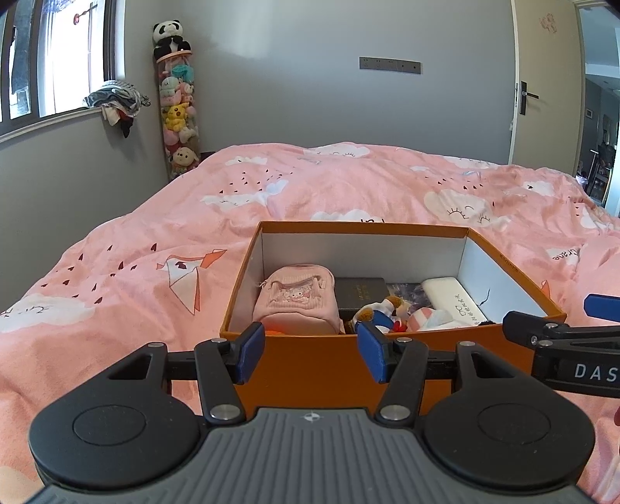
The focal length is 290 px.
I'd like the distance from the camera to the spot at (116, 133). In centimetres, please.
134.9 cm.
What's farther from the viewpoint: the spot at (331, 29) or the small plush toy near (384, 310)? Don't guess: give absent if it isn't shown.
The spot at (331, 29).
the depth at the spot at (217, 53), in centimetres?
163.0 cm.
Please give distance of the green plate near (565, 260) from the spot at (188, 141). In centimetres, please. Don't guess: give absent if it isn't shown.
absent
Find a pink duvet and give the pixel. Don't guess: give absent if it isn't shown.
(349, 186)
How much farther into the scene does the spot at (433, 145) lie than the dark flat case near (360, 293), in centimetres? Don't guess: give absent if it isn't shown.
147.0 cm.
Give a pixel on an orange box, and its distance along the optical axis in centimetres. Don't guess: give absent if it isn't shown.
(310, 365), 18.7 cm
